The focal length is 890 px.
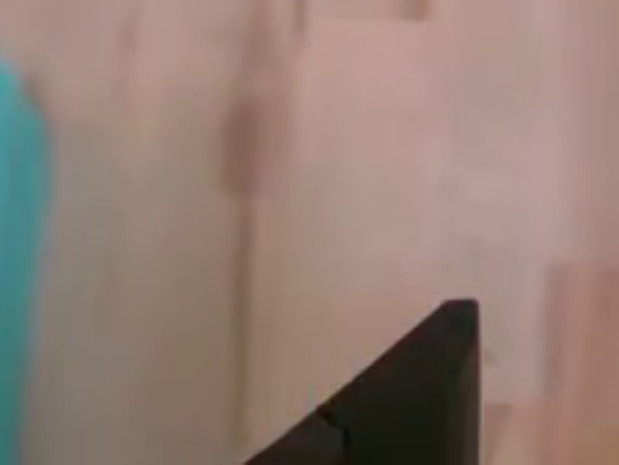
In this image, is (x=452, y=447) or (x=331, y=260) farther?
(x=331, y=260)

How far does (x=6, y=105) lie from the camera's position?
308 mm

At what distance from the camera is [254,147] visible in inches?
11.97

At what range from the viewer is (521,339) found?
11.77 inches

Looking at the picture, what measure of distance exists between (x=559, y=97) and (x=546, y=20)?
0.028m

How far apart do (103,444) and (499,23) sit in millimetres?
190

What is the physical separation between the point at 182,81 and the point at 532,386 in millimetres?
155

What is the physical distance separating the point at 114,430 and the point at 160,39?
0.127 metres

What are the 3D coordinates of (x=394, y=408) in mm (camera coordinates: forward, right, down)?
(77, 7, 15)

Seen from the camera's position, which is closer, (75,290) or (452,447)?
(452,447)

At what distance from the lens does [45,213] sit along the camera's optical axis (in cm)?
30.7

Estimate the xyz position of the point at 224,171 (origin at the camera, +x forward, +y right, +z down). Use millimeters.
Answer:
(305, -27, -20)

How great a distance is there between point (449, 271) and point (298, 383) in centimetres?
6.2

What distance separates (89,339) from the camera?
0.306 metres

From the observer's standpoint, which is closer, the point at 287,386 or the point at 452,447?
the point at 452,447

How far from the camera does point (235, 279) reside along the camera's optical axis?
0.304m

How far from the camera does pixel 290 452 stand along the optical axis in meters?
0.071

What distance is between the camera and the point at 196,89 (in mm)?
305

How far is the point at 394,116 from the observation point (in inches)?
11.89

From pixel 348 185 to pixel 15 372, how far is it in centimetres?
12.0

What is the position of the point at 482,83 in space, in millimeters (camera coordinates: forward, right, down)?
(300, 60, -51)
